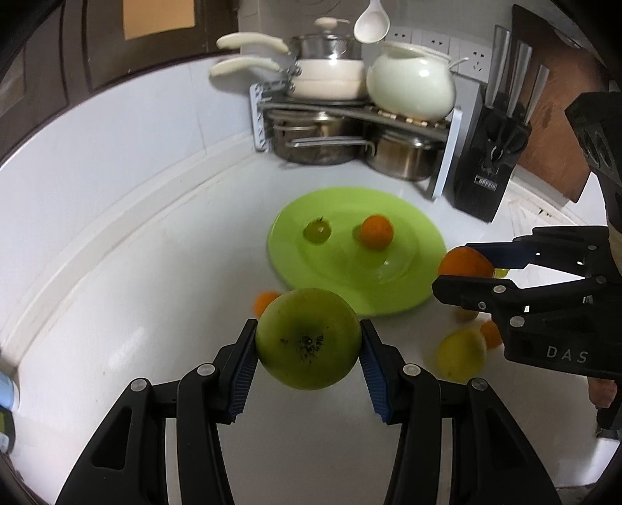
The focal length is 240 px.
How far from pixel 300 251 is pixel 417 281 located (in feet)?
0.451

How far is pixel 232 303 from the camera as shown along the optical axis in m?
0.244

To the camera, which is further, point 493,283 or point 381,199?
point 381,199

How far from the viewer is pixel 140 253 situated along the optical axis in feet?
0.978

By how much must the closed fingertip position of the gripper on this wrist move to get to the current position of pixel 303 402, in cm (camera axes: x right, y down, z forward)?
(-0.3, 8.2, 4.6)

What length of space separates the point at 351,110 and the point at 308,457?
455 millimetres

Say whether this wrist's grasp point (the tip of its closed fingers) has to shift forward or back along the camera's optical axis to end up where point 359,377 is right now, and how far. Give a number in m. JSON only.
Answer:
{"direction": "forward", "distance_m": 0.060}

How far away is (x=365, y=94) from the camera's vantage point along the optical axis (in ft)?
1.173

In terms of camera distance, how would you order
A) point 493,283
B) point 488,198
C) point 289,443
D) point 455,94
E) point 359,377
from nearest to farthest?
point 493,283, point 289,443, point 359,377, point 455,94, point 488,198

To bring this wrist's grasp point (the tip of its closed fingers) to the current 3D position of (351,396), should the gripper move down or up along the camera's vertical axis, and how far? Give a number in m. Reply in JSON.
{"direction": "down", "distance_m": 0.079}

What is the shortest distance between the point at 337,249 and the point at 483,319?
200mm

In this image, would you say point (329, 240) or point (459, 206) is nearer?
point (329, 240)

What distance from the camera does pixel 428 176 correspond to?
41.9cm

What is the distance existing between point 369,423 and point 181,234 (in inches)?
13.35

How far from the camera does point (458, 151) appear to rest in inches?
17.34

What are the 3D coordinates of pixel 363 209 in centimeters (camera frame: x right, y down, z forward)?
(8.1, -8.0, 33.9)

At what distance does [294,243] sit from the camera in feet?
0.930

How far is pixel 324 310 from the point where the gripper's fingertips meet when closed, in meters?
0.037

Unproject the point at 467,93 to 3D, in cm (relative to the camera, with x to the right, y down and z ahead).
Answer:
(34.3, -36.6, 32.9)

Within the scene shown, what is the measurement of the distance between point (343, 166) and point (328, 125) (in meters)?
0.096

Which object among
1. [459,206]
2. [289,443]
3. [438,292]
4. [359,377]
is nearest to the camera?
[438,292]

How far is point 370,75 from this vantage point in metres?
0.287

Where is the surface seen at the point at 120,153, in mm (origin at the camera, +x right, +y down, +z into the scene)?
(-298, -175, 262)

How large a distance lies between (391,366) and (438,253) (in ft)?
0.767

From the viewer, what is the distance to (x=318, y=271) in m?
0.263

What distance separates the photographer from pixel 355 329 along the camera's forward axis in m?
0.099
